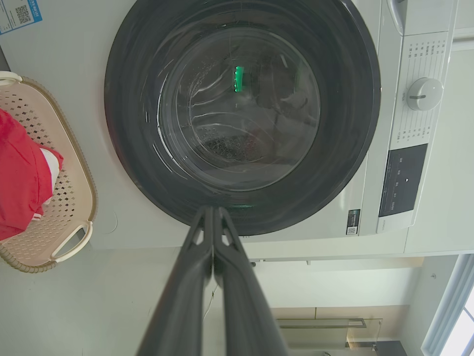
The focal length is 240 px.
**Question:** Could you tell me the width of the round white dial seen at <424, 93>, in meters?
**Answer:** roughly 0.052 m

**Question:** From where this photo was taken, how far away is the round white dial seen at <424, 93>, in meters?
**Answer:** That's 0.359 m.

